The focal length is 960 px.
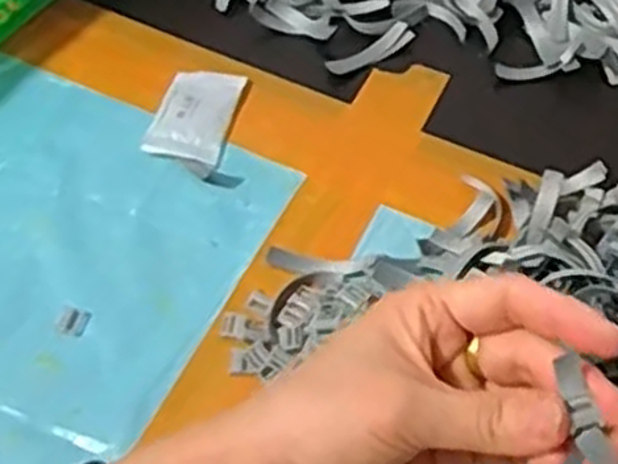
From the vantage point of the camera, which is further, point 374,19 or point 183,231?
point 374,19

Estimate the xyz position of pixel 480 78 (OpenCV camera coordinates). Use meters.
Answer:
(0.098, -0.088, 0.537)

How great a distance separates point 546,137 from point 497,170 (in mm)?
63

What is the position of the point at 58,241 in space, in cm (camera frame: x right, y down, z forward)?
(-12.0, 0.4, 47.8)

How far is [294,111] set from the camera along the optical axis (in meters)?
0.52

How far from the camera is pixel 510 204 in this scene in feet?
1.55

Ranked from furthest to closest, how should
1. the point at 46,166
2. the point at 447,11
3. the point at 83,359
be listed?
1. the point at 447,11
2. the point at 46,166
3. the point at 83,359

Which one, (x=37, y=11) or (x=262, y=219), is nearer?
(x=262, y=219)

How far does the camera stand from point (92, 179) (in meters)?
0.50

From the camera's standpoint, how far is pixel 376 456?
319 millimetres

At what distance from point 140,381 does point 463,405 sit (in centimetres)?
17.2

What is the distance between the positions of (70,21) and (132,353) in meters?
0.24

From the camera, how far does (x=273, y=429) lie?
1.070ft

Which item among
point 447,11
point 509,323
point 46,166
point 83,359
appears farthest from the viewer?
point 447,11

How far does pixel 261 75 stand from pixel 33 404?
0.712ft

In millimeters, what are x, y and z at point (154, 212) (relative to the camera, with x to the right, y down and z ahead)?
(-76, -10, 487)

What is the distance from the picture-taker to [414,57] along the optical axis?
546 mm

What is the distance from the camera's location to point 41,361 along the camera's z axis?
17.40 inches

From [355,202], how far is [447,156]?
54 millimetres

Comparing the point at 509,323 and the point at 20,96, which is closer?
the point at 509,323

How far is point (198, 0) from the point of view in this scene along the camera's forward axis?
1.911 feet

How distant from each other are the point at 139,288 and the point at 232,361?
0.06 meters

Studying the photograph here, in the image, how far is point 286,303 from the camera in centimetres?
44.7
